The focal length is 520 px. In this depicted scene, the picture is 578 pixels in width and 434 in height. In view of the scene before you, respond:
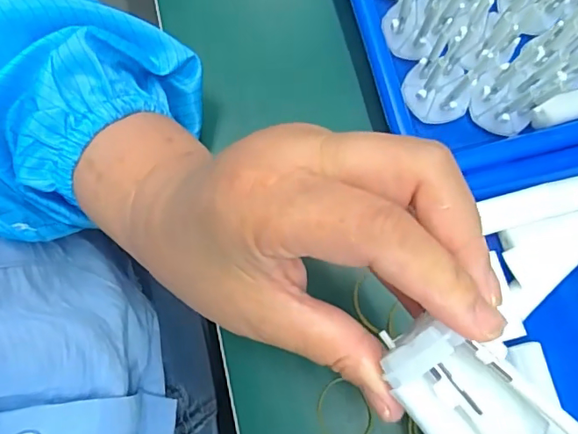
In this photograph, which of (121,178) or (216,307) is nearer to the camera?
(216,307)

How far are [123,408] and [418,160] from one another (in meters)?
0.165

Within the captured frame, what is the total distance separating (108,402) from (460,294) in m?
0.156

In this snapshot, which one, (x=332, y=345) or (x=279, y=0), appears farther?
(x=279, y=0)

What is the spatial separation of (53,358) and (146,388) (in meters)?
0.096

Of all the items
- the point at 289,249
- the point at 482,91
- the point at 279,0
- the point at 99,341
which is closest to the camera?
the point at 289,249

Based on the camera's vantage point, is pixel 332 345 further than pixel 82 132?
No

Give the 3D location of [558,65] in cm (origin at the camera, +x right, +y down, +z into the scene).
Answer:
(15.1, -8.5, 29.2)

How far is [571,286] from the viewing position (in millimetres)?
286

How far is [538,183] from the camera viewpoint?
0.277 m

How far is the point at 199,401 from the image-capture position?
34.8 cm

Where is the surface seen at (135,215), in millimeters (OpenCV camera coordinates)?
(-61, 0, 206)

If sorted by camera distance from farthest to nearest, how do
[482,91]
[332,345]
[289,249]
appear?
[482,91] → [332,345] → [289,249]

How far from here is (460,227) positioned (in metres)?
0.152

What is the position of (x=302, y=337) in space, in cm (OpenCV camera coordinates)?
(0.4, 4.0, 17.2)

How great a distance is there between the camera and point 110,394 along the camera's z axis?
21.9 centimetres

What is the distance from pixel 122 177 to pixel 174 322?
0.500ft

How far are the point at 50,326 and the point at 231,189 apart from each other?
0.105 m

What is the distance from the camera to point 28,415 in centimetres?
19.6

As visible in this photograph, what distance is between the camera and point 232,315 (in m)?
0.178

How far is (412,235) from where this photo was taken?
5.50 inches

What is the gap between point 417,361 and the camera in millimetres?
152

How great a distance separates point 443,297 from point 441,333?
0.015 m
